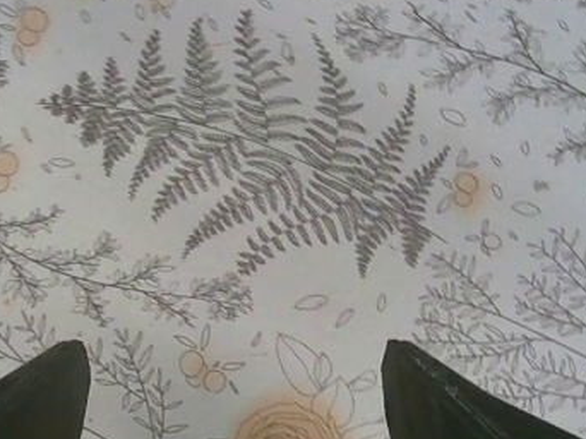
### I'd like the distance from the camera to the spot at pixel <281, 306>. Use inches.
~9.8 inches

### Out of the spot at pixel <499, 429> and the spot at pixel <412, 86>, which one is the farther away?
the spot at pixel <412, 86>

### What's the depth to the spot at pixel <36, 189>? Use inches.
~9.9 inches

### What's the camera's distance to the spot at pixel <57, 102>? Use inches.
~10.2 inches

